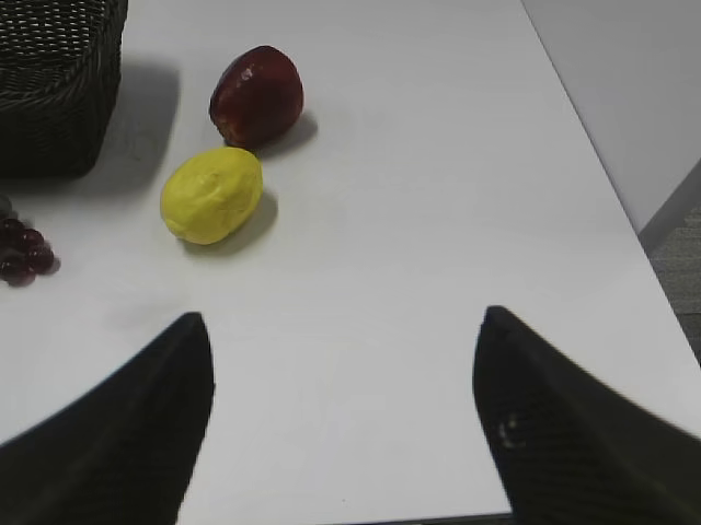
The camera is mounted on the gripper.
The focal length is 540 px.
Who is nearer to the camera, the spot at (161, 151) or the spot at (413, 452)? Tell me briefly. The spot at (413, 452) is closer to the camera.
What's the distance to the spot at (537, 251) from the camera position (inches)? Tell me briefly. The spot at (537, 251) sits about 16.3 inches away.
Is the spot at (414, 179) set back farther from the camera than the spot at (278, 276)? Yes.
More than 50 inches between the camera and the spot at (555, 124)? No.
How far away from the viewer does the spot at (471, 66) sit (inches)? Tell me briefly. It's 22.3 inches away.
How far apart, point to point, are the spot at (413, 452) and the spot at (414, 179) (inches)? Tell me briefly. That's roughly 8.9 inches.
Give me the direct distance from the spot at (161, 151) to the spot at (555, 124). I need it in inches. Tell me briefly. approx 14.2 inches
